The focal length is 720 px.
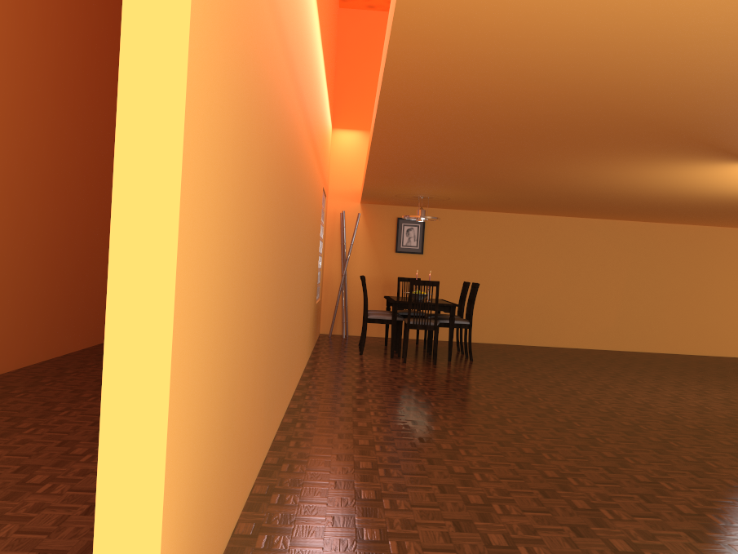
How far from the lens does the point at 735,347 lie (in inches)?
375

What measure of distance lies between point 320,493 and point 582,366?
5.24 metres

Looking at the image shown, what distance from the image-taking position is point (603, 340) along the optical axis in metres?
9.47

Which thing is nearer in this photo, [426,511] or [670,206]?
[426,511]

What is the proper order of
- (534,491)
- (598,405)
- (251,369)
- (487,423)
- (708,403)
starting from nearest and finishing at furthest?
(251,369) < (534,491) < (487,423) < (598,405) < (708,403)

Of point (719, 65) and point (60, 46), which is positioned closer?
point (719, 65)

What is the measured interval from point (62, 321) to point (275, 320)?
343cm

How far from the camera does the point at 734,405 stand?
5479 millimetres

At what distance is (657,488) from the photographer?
3115mm

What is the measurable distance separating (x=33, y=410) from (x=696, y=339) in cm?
831

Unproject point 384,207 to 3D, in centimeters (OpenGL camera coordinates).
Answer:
(20, 90, -937)

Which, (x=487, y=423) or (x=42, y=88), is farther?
(x=42, y=88)

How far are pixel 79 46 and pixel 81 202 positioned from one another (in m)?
1.29

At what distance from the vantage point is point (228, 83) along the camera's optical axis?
70.8 inches

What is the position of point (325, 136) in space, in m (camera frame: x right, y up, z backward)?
(-0.45, 1.46, -7.57)

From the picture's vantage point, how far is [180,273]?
55.3 inches

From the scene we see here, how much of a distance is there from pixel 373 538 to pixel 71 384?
123 inches

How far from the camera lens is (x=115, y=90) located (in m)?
7.01

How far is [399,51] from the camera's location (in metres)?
2.78

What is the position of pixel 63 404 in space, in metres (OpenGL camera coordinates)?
(-1.74, -0.73, -4.15)

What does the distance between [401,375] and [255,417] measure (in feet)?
11.0

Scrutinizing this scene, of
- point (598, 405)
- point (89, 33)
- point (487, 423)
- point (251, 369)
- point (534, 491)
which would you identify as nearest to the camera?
point (251, 369)

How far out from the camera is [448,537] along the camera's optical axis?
7.86 ft
